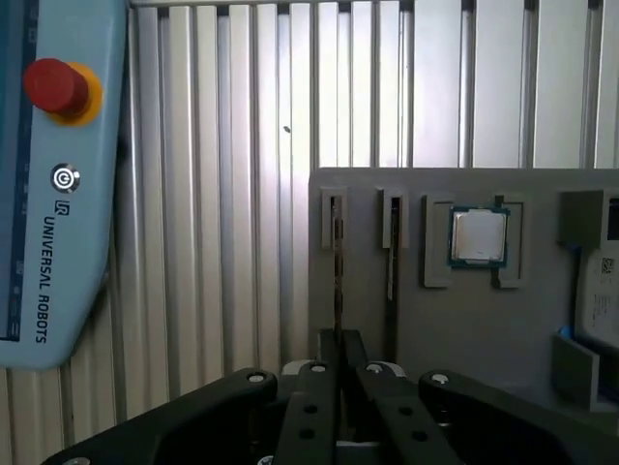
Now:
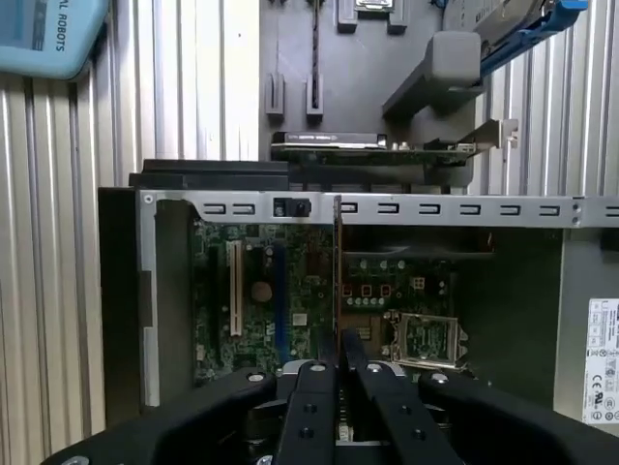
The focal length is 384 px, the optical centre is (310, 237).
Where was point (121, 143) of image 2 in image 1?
hidden
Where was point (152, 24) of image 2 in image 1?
[164, 274]
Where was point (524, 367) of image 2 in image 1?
out of view
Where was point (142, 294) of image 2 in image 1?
out of view
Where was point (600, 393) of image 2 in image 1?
out of view
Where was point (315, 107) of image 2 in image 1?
hidden
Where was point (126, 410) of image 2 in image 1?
out of view
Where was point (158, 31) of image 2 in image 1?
[172, 283]
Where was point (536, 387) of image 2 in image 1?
out of view
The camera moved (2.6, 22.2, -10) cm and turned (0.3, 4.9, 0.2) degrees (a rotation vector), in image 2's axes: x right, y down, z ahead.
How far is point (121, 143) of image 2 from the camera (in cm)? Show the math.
In image 1: hidden, so can't triangulate
Depth by eye ≈ 35.5 cm
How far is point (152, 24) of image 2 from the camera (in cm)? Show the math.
In image 1: (164, 274)
Lens distortion: small
Without the rotation = (164, 274) rotated by (-0.3, -4.9, -0.2) degrees = (125, 278)
Disparity in y = 278 - 24 = 254 px
Pixels from centre = 278 - 237 = 41 px
Depth = (focal length * move down - pixels from centre * move ahead) / disparity = (384 * 22.2 - 41 * (-10)) / 254 = (8524.8 - (-410)) / 254 = 8934.8 / 254 = 35.2 cm
